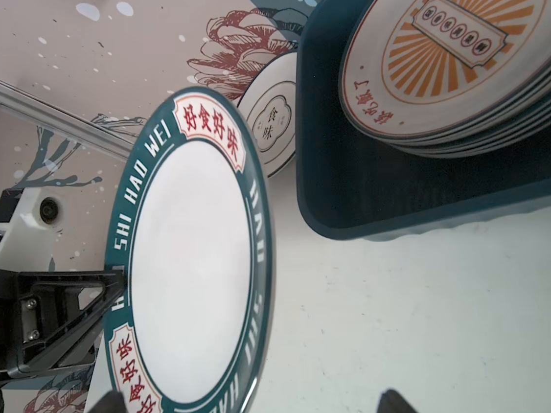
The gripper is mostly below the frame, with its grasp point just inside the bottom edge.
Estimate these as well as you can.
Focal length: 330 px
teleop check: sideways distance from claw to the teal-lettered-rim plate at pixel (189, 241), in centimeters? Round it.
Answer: left: 3 centimeters
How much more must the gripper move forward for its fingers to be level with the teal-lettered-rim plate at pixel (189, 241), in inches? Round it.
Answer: 4 inches
